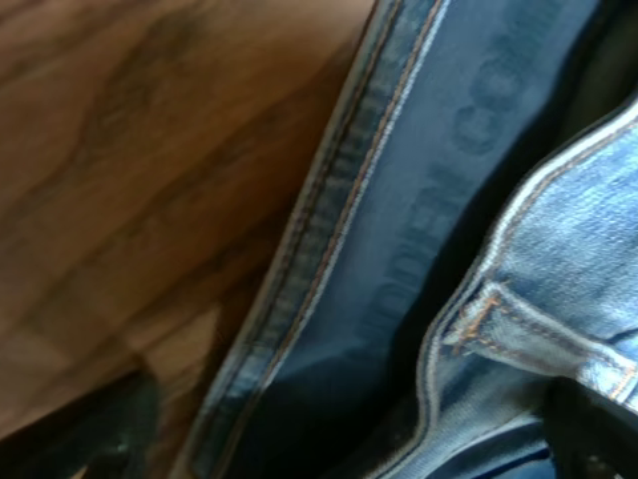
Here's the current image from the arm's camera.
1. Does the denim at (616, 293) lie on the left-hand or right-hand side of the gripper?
right
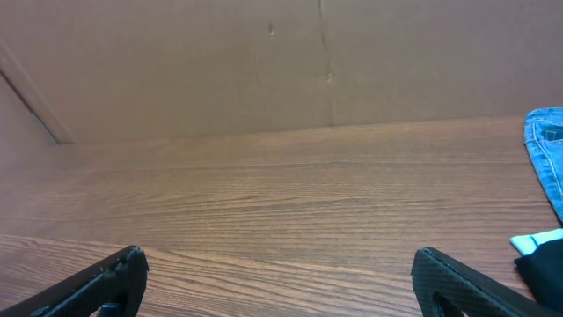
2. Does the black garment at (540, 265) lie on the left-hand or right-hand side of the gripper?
right
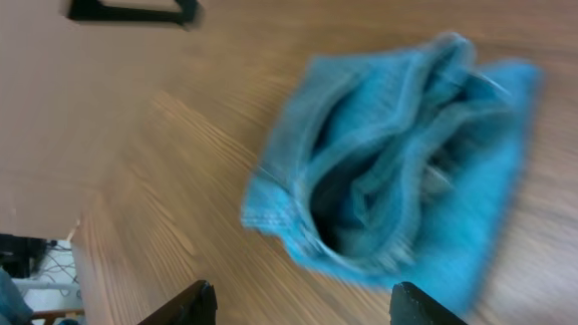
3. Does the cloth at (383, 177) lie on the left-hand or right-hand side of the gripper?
right
